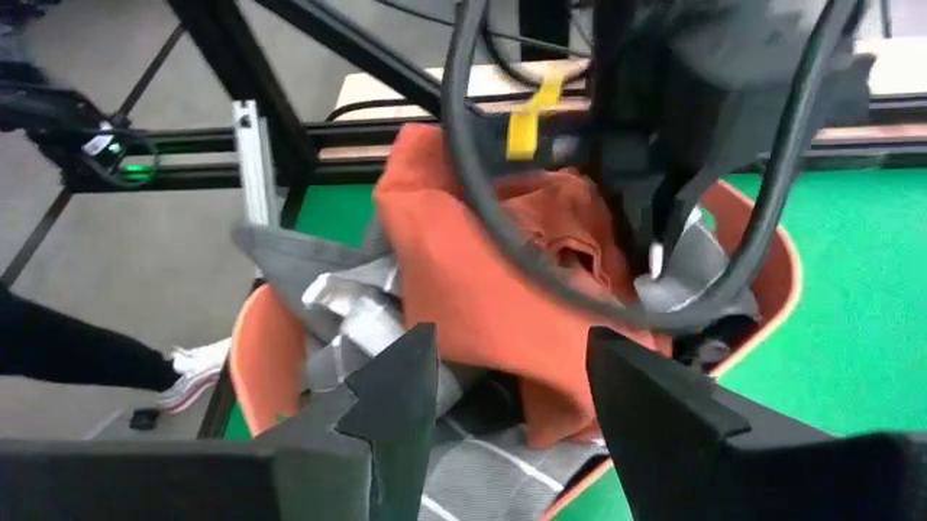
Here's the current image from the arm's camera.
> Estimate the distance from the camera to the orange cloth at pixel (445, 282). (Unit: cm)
18.6 cm
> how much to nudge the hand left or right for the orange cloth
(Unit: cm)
2.0 cm to the left
